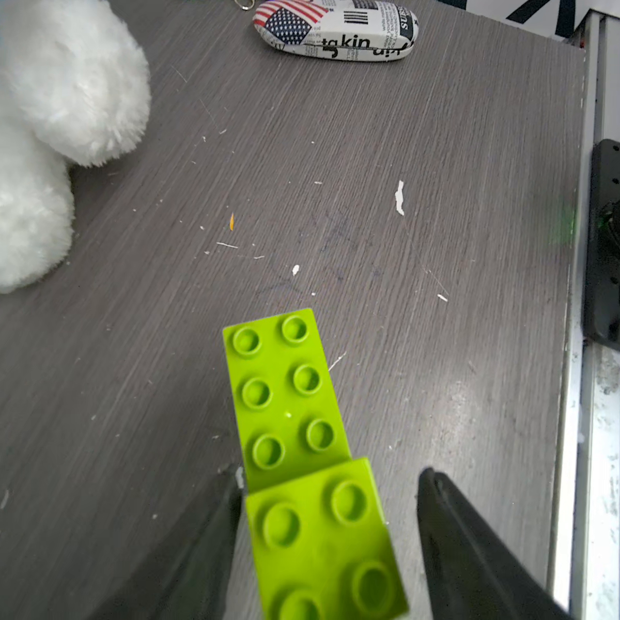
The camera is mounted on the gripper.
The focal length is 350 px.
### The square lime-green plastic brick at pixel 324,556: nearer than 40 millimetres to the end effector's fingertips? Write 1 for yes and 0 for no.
1

